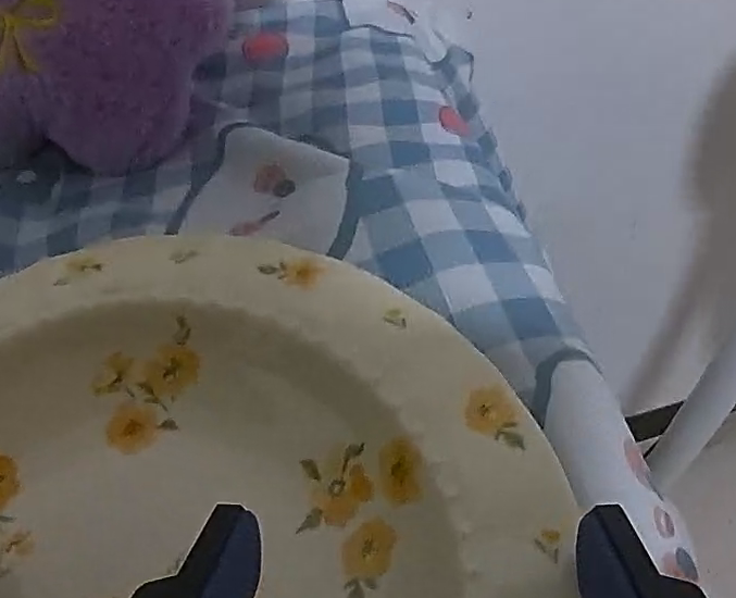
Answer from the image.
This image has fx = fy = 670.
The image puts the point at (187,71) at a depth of 249 mm.
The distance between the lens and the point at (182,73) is 247 mm.
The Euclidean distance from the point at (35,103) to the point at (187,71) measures 63 mm.
